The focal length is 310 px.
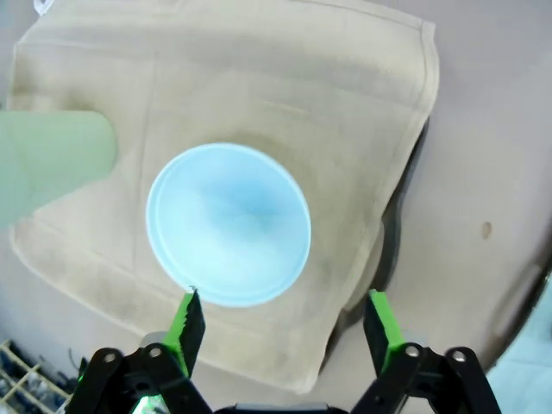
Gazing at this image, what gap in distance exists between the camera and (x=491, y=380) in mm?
249

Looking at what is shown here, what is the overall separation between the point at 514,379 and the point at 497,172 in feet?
0.817

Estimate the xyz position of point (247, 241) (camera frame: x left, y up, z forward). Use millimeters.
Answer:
(20, -18, 206)

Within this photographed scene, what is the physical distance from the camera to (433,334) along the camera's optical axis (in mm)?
262

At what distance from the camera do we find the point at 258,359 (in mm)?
278

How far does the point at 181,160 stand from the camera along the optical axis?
18.8cm

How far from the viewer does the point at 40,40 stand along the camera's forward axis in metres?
0.228

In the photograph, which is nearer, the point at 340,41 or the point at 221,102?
the point at 340,41

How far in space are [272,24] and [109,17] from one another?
0.150 metres

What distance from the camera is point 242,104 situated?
0.221 m

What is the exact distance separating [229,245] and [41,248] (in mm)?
270

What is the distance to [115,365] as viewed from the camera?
0.084 m

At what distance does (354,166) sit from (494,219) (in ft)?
0.435

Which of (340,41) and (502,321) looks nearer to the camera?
(340,41)

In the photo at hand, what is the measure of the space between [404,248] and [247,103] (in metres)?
0.168

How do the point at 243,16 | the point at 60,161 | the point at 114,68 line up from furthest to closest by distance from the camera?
the point at 114,68, the point at 243,16, the point at 60,161

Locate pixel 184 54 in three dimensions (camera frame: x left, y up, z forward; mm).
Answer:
(72, 123, 215)

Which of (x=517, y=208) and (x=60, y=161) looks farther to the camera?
(x=517, y=208)

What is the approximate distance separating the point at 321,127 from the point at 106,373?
0.193 meters

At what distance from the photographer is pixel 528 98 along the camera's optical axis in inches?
7.09

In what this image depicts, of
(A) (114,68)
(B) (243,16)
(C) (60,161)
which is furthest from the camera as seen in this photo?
(A) (114,68)

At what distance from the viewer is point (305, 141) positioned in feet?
0.721

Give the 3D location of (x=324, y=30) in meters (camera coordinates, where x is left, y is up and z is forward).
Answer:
(-0.034, 0.132, 0.197)
